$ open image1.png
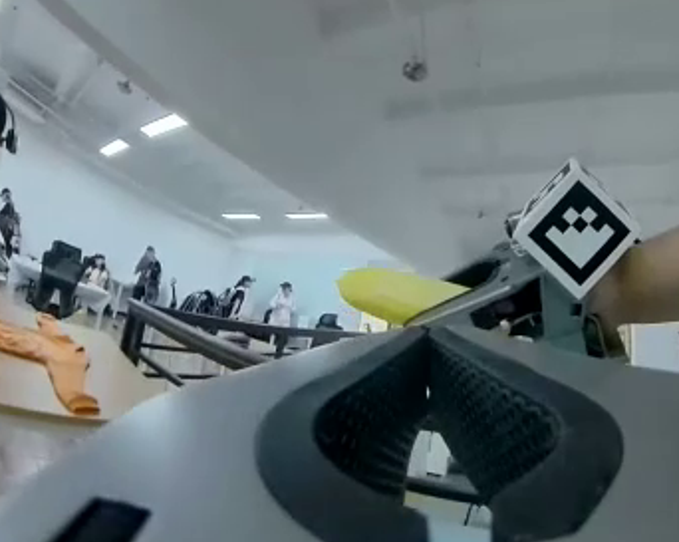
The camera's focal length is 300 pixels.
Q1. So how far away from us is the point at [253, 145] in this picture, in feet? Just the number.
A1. 6.8

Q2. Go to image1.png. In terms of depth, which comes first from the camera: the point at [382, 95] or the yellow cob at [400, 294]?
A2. yellow cob at [400, 294]

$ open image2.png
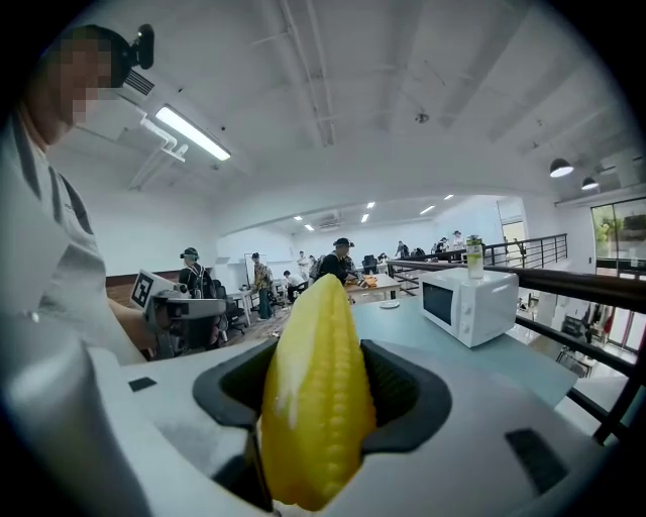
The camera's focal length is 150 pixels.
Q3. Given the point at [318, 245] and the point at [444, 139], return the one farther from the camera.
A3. point at [318, 245]

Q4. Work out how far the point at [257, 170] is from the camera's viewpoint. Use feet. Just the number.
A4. 8.8

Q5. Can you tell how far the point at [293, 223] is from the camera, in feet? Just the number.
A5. 18.5

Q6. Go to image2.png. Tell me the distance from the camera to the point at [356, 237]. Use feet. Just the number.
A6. 21.0

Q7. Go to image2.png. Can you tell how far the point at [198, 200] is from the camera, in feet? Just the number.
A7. 8.2

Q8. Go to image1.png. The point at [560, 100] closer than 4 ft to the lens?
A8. no

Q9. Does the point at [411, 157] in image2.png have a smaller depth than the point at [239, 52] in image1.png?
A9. no

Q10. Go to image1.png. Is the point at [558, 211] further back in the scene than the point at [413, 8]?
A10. no

